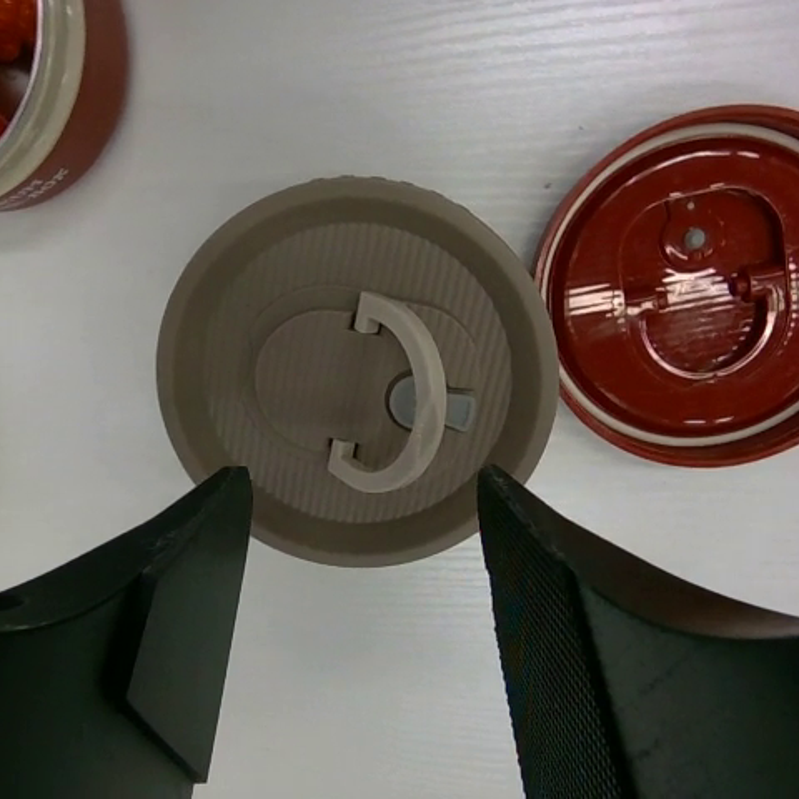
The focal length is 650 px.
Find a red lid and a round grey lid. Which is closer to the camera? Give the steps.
Red lid: pixel (706, 270), depth ≈ 21.8 cm
Round grey lid: pixel (358, 350), depth ≈ 18.3 cm
Depths: 18.3 < 21.8
Answer: round grey lid
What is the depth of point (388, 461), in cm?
19.0
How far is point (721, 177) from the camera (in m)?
0.207
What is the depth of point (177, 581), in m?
0.094
